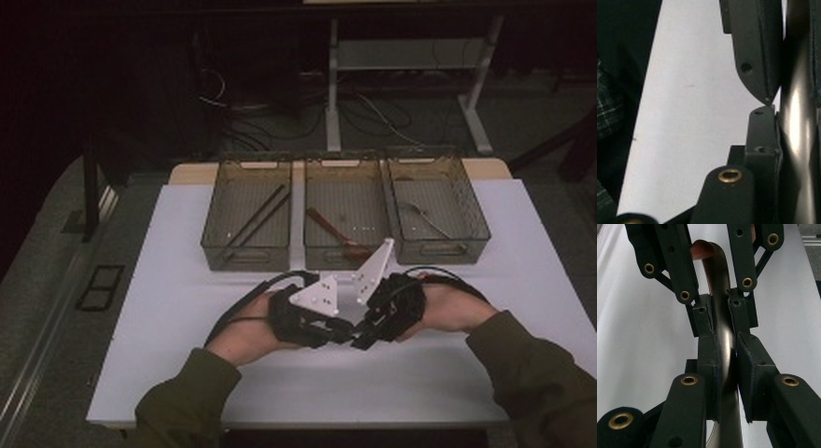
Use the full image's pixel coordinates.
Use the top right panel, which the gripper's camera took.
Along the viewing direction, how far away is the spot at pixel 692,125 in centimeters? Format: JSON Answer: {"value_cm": 17.6}
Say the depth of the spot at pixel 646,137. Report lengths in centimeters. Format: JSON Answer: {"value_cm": 18.5}
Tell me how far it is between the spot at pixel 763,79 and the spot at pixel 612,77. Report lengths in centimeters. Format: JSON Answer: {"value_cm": 25.4}
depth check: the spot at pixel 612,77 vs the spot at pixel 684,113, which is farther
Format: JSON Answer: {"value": "spot at pixel 612,77"}
